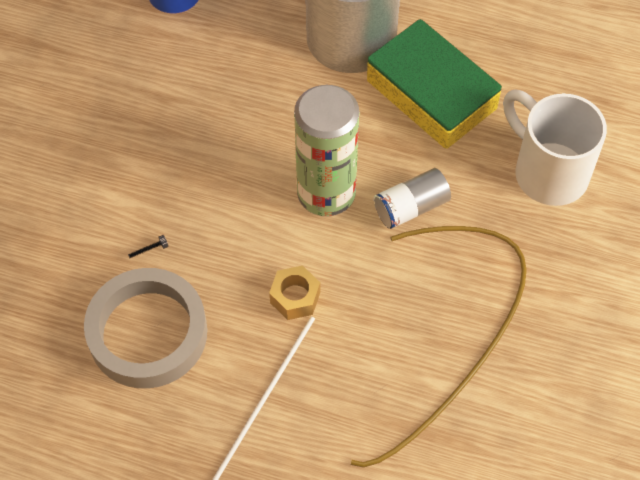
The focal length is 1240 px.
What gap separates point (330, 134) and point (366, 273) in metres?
0.148

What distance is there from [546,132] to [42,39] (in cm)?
49.3

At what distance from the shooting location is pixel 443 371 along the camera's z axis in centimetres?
104.0

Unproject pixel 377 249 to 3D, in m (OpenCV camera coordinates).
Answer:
(0.051, 0.008, 1.096)

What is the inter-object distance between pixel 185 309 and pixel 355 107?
229 mm

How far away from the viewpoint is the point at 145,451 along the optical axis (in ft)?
3.303

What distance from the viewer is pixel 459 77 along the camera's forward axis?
1142 millimetres

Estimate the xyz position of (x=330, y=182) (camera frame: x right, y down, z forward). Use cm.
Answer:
(0.9, -4.9, 105.7)

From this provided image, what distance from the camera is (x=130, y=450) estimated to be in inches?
39.66

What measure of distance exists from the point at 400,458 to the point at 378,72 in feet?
1.197

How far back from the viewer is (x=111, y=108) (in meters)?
1.169

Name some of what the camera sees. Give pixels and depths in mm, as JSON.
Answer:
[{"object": "mug", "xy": [560, 135], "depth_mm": 1131}]

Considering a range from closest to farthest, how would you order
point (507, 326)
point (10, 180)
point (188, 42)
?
point (507, 326) < point (10, 180) < point (188, 42)

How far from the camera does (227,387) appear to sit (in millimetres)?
1033

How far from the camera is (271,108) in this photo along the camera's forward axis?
116.9cm

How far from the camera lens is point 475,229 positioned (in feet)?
3.611

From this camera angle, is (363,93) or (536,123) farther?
(363,93)

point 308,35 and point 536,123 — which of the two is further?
point 308,35
